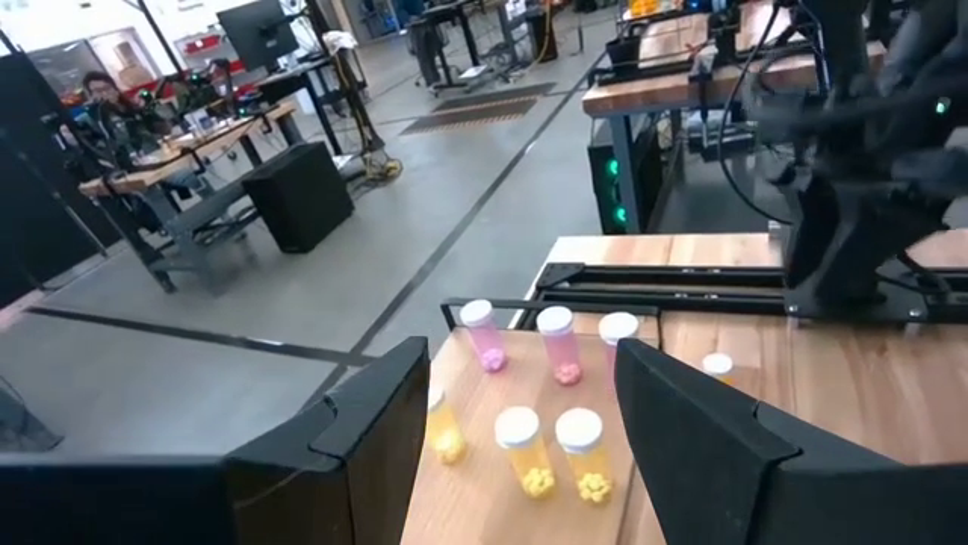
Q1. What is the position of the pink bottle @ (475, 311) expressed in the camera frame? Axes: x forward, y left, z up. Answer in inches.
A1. (15.7, 0.4, -1.1)

